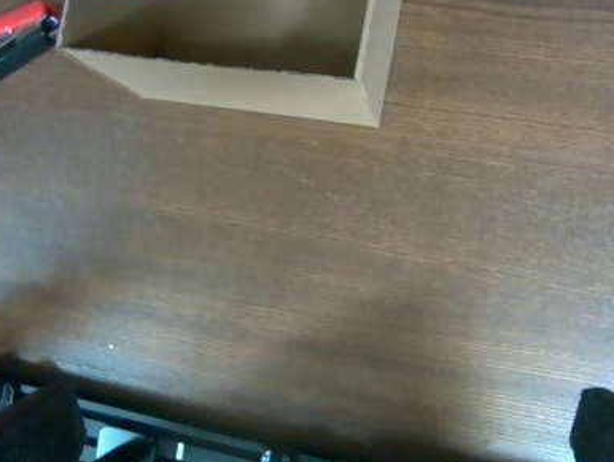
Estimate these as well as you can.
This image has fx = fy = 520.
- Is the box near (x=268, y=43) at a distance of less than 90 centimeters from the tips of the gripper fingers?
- Yes.
